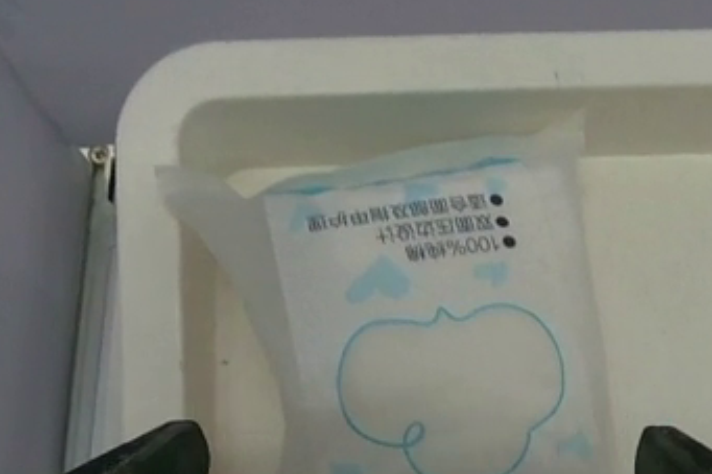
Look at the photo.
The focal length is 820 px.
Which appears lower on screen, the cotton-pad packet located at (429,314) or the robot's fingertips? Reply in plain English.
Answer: In the picture, the robot's fingertips appear lower than the cotton-pad packet located at (429,314).
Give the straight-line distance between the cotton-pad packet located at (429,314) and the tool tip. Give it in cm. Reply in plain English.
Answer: The separation between the fingertips and the cotton-pad packet located at (429,314) measures 3.4 centimeters.
